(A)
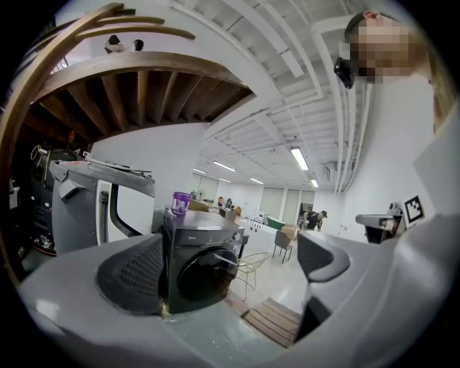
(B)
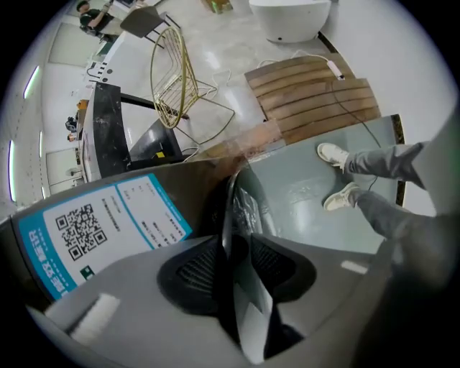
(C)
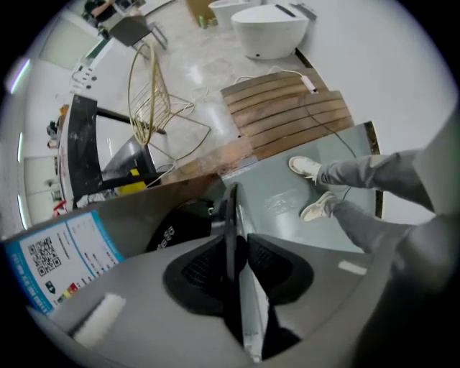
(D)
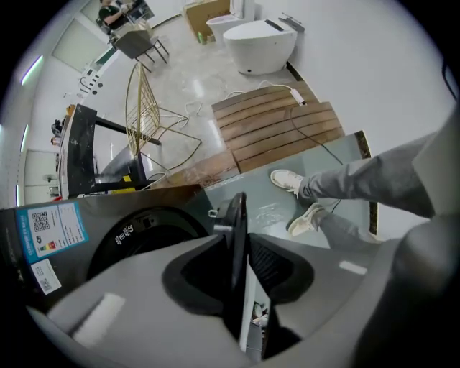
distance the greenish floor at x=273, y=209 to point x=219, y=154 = 0.46 m
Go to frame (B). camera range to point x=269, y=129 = 0.55 m
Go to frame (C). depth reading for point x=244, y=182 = 0.62 m
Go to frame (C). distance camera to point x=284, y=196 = 0.61 m
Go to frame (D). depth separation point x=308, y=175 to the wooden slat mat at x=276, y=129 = 0.10 m
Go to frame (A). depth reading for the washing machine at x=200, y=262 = 0.65 m
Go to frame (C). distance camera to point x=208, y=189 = 0.39 m
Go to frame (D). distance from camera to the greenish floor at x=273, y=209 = 0.61 m
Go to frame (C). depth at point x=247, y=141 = 0.59 m
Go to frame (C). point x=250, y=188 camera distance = 0.62 m
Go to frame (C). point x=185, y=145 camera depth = 0.92 m
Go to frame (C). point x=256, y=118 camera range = 0.65 m
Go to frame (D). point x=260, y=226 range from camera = 0.62 m
